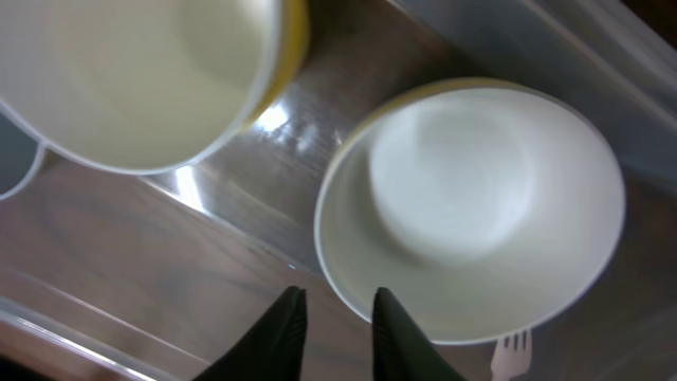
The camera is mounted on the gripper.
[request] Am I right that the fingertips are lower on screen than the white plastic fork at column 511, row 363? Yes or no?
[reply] no
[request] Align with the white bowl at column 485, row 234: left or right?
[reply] right
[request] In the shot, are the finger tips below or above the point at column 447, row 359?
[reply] above
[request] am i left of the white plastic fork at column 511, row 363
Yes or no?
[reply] yes
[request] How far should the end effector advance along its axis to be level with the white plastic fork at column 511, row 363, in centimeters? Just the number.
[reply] 10.7
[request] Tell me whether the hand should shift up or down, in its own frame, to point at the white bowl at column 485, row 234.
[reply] down
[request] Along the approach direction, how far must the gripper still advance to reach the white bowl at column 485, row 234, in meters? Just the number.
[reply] 0.109
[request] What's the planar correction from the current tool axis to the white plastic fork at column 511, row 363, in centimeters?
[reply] right by 13.1, down by 15.3
